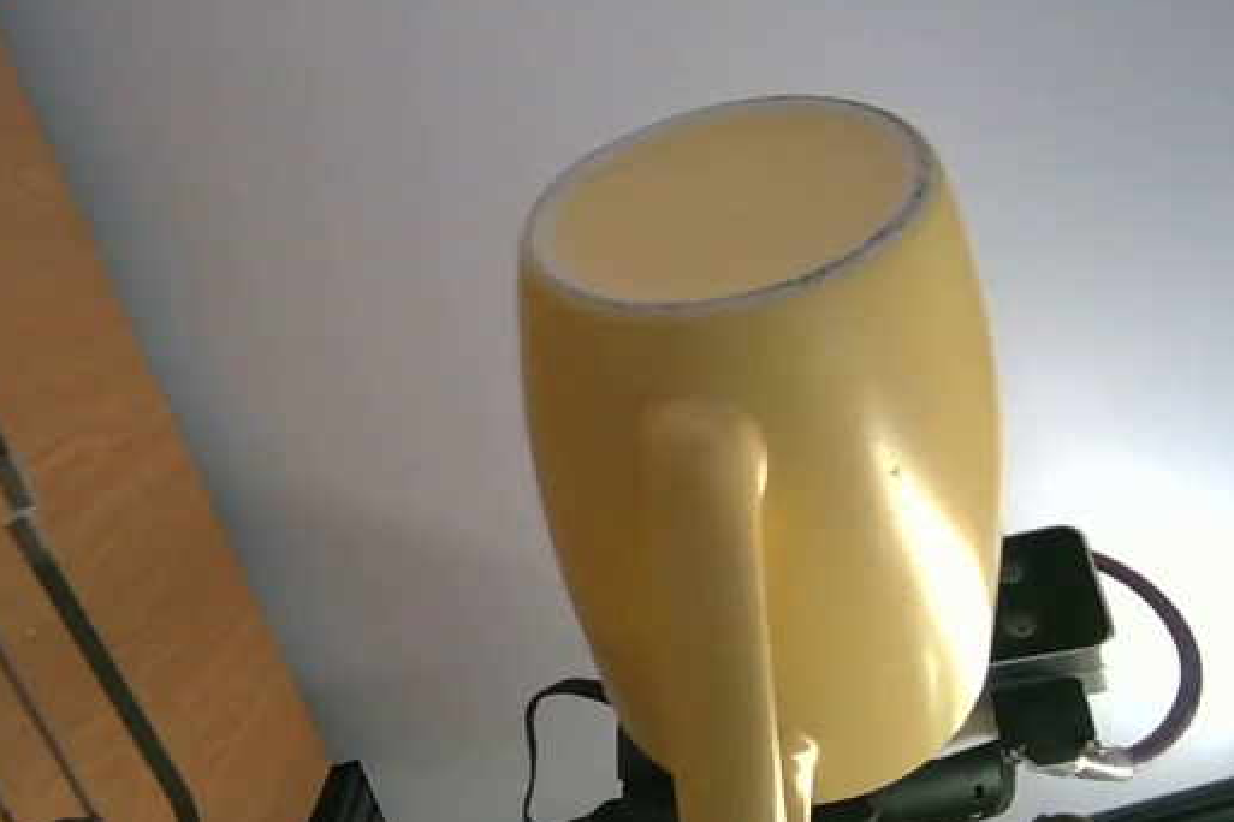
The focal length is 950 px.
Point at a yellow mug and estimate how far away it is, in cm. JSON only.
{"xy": [761, 395], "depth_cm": 11.5}
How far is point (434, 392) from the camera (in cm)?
77.4
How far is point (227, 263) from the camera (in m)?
0.742
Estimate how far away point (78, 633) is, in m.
0.356
